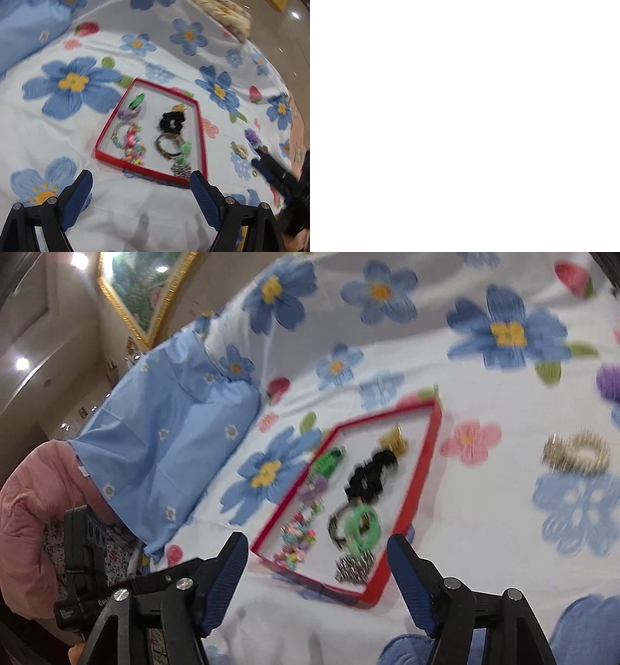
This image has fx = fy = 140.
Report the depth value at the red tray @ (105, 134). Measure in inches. The camera's distance to the red tray @ (105, 134) comes out to 10 inches.
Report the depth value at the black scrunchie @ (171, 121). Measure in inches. The camera's distance to the black scrunchie @ (171, 121) comes out to 13 inches.
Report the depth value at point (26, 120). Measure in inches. The camera's distance to point (26, 120) comes out to 7 inches.
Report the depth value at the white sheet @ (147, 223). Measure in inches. The camera's distance to the white sheet @ (147, 223) comes out to 6 inches.
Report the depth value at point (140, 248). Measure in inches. The camera's distance to point (140, 248) comes out to 5 inches.
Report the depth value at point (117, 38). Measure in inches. The camera's distance to point (117, 38) comes out to 19 inches.
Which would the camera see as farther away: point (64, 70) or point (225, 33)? Seen from the camera, of point (64, 70) and point (225, 33) the further one is point (225, 33).
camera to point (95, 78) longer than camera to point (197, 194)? yes
